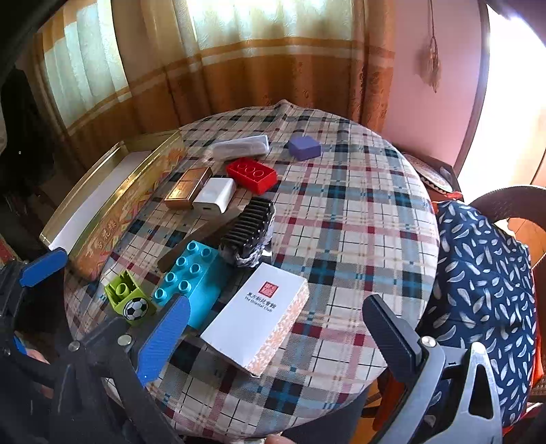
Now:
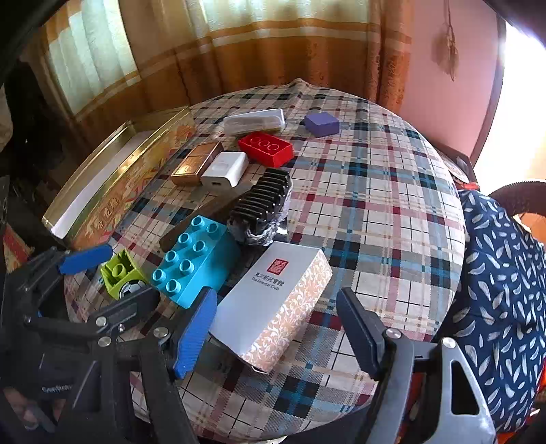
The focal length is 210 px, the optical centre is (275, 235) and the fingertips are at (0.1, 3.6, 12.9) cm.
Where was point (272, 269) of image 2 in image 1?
[263, 292]
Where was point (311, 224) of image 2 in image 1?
[293, 246]
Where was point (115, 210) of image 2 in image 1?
[113, 231]
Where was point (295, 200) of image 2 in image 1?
[278, 224]
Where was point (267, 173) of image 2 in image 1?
[253, 201]
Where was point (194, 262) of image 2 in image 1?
[191, 283]
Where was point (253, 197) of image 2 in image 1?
[240, 224]
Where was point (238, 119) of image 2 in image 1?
[225, 145]
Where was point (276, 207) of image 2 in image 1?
[261, 233]
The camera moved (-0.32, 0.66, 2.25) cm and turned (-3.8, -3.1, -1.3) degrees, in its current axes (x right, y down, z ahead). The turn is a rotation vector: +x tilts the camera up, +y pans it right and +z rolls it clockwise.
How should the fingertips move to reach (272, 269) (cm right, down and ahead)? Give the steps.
Match in image 1: (263, 292)
Lens distortion: small
Corrected for the turn = (263, 292) rotated by (3.8, 3.1, 1.3) degrees = (273, 277)
Shift in y = 277 - 269 = 8 px, too small to triangulate
Estimated depth ≈ 12.6 cm
Right of the camera = (x - centre x) · depth / focal length = (272 - 275) · 12.6 / 210 = -0.2 cm
Down from the camera = (y - centre y) · depth / focal length = (269 - 235) · 12.6 / 210 = 2.0 cm
Offset = (right, down, depth) - fingertips = (-0.2, 2.0, 12.6) - (0.1, 3.6, 12.9) = (-0.3, -1.6, -0.3) cm
Would the fingertips close on that exact spot? maybe
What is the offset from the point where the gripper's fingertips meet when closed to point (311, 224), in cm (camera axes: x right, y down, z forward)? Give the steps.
Match in image 1: (293, 246)
Lens distortion: small
Corrected for the turn = (293, 246) rotated by (3.8, 3.1, 1.3) degrees = (304, 233)
Shift in y = 233 - 224 = 9 px, too small to triangulate
Estimated depth ≈ 17.6 cm
Right of the camera = (x - centre x) · depth / focal length = (311 - 275) · 17.6 / 210 = 3.0 cm
Down from the camera = (y - centre y) · depth / focal length = (224 - 235) · 17.6 / 210 = -0.9 cm
Offset = (right, down, depth) - fingertips = (3.0, -0.9, 17.6) - (0.1, 3.6, 12.9) = (2.9, -4.5, 4.7) cm
Would the fingertips close on that exact spot? no
